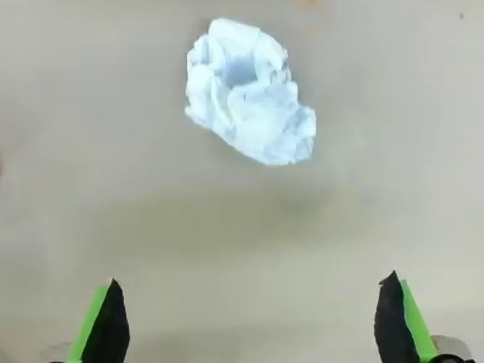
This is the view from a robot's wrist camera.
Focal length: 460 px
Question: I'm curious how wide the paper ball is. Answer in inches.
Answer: approximately 2.4 in

